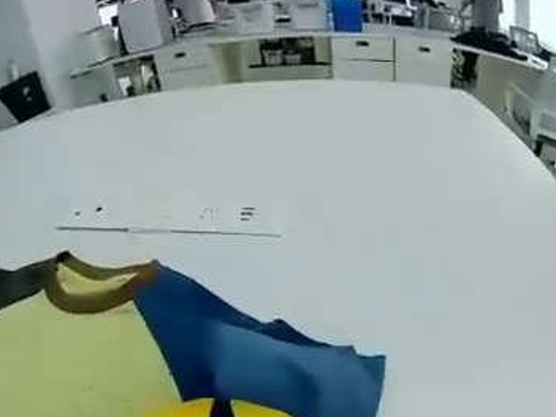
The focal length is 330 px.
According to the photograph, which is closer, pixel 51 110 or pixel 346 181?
pixel 346 181

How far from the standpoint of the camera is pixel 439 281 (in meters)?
0.269

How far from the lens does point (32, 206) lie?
1.414 feet

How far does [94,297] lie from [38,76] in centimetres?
266.3

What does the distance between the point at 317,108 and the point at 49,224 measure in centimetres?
51.5

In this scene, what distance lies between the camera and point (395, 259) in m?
0.295

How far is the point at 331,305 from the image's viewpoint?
25.8 centimetres

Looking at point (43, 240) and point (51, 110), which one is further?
point (51, 110)

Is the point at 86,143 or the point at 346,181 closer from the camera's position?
the point at 346,181

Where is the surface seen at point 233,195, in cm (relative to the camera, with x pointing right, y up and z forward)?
(-5.3, 1.5, 39.8)

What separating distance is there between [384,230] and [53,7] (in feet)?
10.062

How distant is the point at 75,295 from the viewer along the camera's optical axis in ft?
0.882

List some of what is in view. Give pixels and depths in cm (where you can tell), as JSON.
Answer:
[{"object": "collar", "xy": [99, 287], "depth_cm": 27.6}, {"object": "blue sleeve", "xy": [252, 357]}]

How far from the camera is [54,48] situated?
2.056m

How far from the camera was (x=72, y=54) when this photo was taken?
7.419 feet

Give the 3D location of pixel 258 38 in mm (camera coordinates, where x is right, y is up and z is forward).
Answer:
(-76, 1065, 1902)

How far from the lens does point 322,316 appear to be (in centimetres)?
24.9

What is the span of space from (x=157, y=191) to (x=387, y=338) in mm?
335
